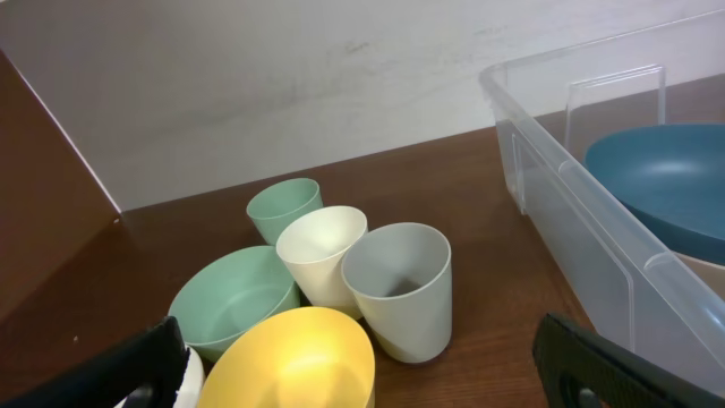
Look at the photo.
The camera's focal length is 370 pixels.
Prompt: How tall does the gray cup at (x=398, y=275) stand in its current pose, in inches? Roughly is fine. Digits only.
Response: 3

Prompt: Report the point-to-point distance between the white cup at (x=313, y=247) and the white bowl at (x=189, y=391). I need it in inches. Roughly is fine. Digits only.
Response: 6

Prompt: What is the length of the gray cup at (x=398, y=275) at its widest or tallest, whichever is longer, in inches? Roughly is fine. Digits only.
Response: 4

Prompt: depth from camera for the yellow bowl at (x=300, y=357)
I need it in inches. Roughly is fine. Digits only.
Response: 11

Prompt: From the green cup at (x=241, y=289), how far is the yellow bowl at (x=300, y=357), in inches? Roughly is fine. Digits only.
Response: 5

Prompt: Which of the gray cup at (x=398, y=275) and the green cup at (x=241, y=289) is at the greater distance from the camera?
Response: green cup

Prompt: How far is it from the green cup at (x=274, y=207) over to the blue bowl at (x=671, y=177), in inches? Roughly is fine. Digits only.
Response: 15

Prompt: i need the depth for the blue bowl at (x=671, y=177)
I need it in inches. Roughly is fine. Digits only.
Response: 13

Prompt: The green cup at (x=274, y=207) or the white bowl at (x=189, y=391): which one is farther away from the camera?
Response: green cup

